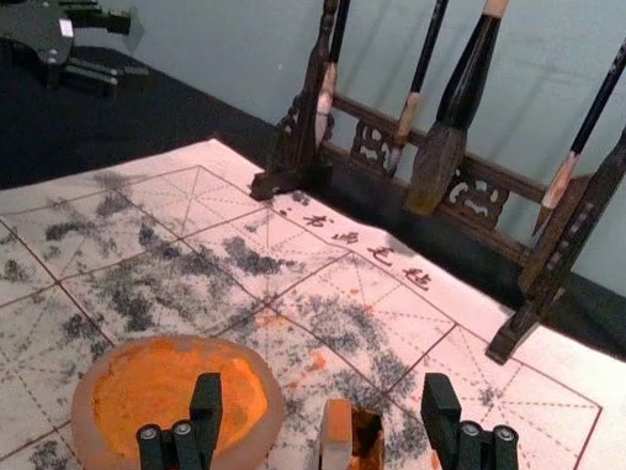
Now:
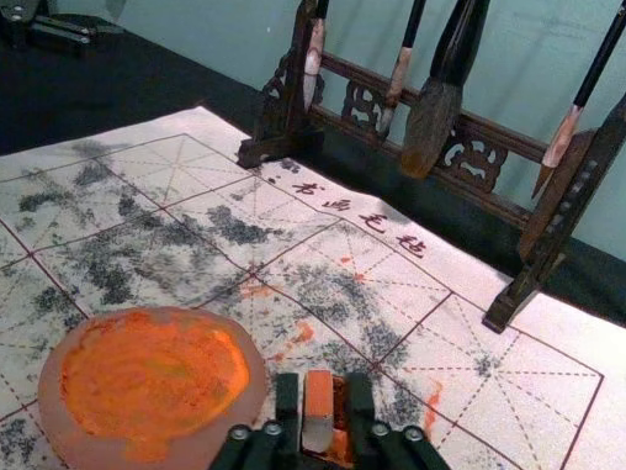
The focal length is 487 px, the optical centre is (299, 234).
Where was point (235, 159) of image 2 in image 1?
[248, 191]
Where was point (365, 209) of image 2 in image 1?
[373, 242]
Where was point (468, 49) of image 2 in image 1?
[472, 98]
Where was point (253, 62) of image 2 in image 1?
[264, 96]
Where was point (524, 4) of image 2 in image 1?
[523, 52]
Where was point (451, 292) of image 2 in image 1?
[456, 324]
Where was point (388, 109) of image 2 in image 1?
[396, 148]
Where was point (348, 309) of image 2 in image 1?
[358, 339]
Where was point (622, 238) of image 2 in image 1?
[619, 274]
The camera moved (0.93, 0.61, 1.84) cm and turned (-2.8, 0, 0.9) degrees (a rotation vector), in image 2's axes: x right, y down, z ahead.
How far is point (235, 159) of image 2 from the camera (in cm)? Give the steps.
Match in image 1: (248, 191)
Lens distortion: small
Without the rotation = (248, 191) rotated by (2.8, 0, -0.9) degrees = (247, 168)
Disparity in x = 247 − 235 = 12 px
Pixels from centre = 247 − 299 = -52 px
Depth = (focal length × move right − pixels from centre × move ahead) / disparity = (487 × 0.93 − (-52) × 1.84) / 12 = (452.91 − (-95.68)) / 12 = 548.59 / 12 = 45.7 cm
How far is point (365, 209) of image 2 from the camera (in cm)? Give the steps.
Match in image 1: (373, 242)
Lens distortion: small
Without the rotation = (373, 242) rotated by (2.8, 0, -0.9) degrees = (373, 217)
Disparity in x = 373 − 365 = 8 px, too small to triangulate
Depth by eye ≈ 40.4 cm
